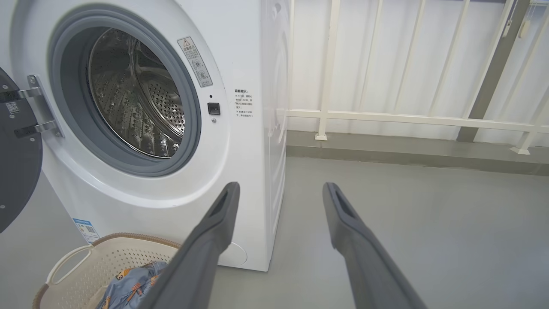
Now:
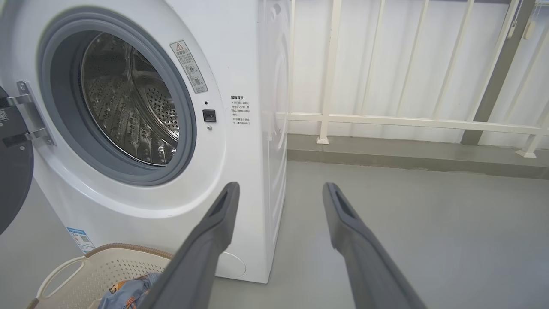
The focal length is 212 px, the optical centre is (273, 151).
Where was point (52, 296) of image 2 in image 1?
[61, 283]
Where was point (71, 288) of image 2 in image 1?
[79, 275]
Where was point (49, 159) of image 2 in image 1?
[57, 151]
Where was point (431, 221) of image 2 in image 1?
[425, 214]
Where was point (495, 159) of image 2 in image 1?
[489, 155]
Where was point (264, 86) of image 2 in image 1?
[266, 80]
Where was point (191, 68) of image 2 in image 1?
[197, 63]
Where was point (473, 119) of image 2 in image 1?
[469, 116]
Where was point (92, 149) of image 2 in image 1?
[99, 141]
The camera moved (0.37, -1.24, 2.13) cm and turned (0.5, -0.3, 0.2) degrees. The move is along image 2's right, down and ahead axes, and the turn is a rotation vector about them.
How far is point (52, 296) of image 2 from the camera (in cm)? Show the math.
In image 1: (61, 283)
Lens distortion: too large to triangulate
Depth by eye ≈ 39.9 cm
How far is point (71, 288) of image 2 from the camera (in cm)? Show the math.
In image 1: (79, 275)
Lens distortion: too large to triangulate
Depth by eye ≈ 43.6 cm
